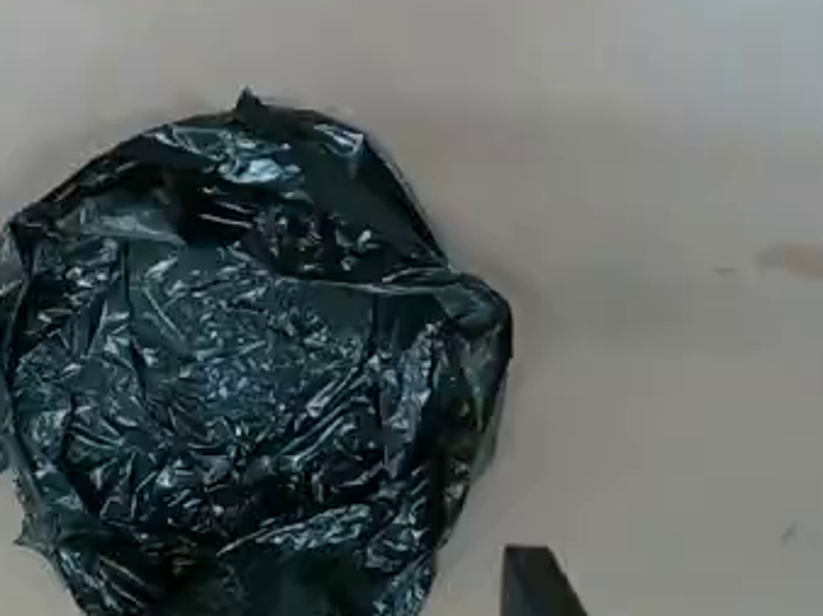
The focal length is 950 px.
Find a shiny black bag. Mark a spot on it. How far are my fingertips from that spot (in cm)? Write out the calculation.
Where the fingertips would meet: at (229, 561), depth ~ 15.6 cm
Shiny black bag: at (222, 356), depth ~ 62.1 cm
Forward = object depth - fingertip depth = 62.1 - 15.6 = 46.5 cm
Right of the fingertips ~ -2.9 cm
Down from the fingertips ~ 1.6 cm
Total distance = sqrt(forward**2 + right**2 + down**2) = sqrt(46.5**2 + (-2.9)**2 + 1.6**2) = 46.6 cm
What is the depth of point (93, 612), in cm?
60.8
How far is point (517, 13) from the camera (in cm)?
58.1
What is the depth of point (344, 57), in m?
0.584
